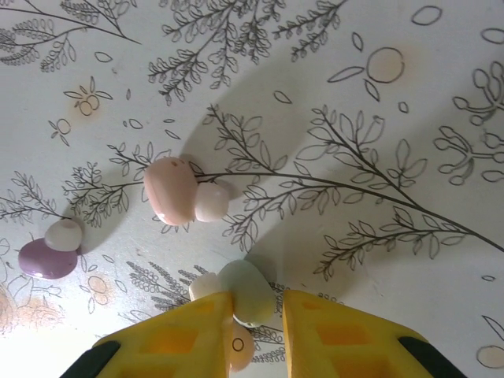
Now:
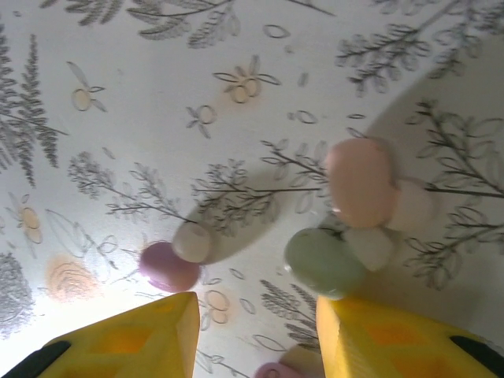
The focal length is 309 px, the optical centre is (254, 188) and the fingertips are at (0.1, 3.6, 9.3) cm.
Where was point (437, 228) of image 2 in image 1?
[238, 204]
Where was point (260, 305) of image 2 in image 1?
[130, 283]
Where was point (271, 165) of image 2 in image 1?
[117, 165]
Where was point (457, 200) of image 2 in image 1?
[246, 180]
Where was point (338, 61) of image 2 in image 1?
[149, 78]
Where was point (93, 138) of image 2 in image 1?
out of view
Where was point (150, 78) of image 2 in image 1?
[15, 97]
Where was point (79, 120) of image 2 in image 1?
out of view
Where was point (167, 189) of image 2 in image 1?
[43, 192]
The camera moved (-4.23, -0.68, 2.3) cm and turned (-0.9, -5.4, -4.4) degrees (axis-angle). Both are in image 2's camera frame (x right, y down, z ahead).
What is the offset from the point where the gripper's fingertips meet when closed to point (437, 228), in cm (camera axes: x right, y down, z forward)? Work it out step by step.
Match in image 1: (238, 204)
Lens distortion: small
Corrected for the turn = (238, 204) rotated by (0.9, 5.4, 4.4) degrees = (266, 199)
Shift in x = 266 - 437 = -171 px
Pixels from centre = 266 - 254 = 12 px
Depth = (focal length * move right - pixels from centre * move ahead) / shift = (309 * (-4.23) - 12 * 2.3) / (-171) = (-1307.07 - 27.6) / (-171) = -1334.67 / (-171) = 7.8 cm
Right of the camera = (x - centre x) * depth / focal length = (437 - 254) * 7.8 / 309 = 4.6 cm
Down from the camera = (y - centre y) * depth / focal length = (228 - 188) * 7.8 / 309 = 1.0 cm
Offset = (right, down, depth) - fingertips = (4.6, 1.0, 7.8) - (0.1, 3.6, 9.3) = (4.5, -2.6, -1.5) cm
Would the fingertips close on that exact spot? no
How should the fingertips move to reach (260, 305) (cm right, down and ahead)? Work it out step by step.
Match in image 1: (130, 283)
Lens distortion: small
Corrected for the turn = (130, 283) rotated by (0.9, 5.4, 4.4) degrees = (157, 266)
Shift in x = 157 - 260 = -103 px
Pixels from centre = 157 - 254 = -97 px
Depth = (focal length * move right - pixels from centre * move ahead) / shift = (309 * (-4.23) - (-97) * 2.3) / (-103) = (-1307.07 - (-223.1)) / (-103) = -1083.97 / (-103) = 10.5 cm
Right of the camera = (x - centre x) * depth / focal length = (260 - 254) * 10.5 / 309 = 0.2 cm
Down from the camera = (y - centre y) * depth / focal length = (305 - 188) * 10.5 / 309 = 4.0 cm
Offset = (right, down, depth) - fingertips = (0.2, 4.0, 10.5) - (0.1, 3.6, 9.3) = (0.1, 0.4, 1.2) cm
Would the fingertips close on that exact spot? maybe
